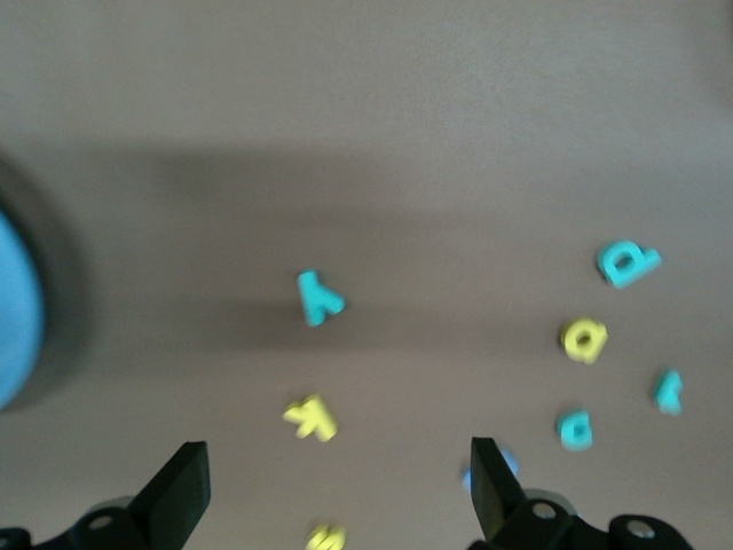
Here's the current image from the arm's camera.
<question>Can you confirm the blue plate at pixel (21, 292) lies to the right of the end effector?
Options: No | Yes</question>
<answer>No</answer>
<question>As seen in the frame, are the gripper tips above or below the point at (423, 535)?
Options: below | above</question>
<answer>above</answer>
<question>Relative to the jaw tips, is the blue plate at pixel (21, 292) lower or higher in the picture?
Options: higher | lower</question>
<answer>higher</answer>
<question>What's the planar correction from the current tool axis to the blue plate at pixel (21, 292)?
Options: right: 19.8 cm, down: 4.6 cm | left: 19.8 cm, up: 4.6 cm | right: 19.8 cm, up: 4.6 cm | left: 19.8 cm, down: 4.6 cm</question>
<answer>left: 19.8 cm, up: 4.6 cm</answer>
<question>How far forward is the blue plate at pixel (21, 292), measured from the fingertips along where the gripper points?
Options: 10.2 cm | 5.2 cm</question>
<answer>10.2 cm</answer>
